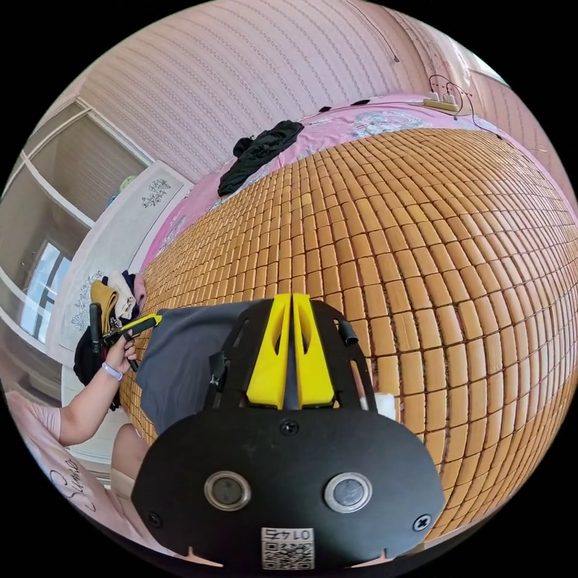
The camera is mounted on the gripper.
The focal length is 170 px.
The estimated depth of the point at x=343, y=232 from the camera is 20 centimetres.
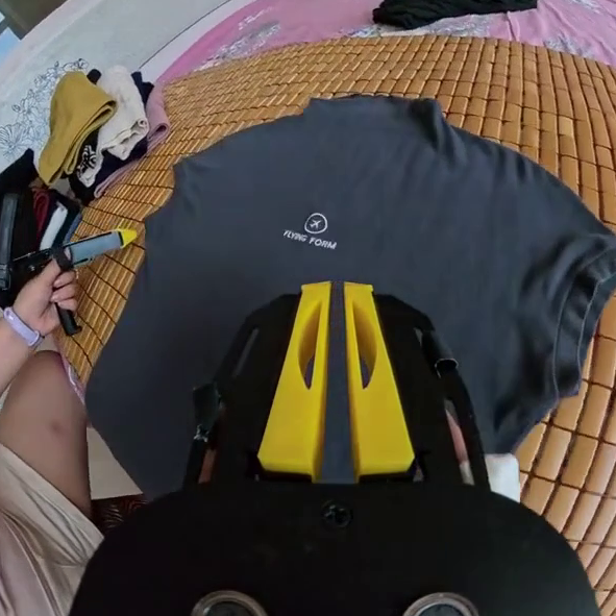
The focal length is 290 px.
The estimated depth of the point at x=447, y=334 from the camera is 19 centimetres.
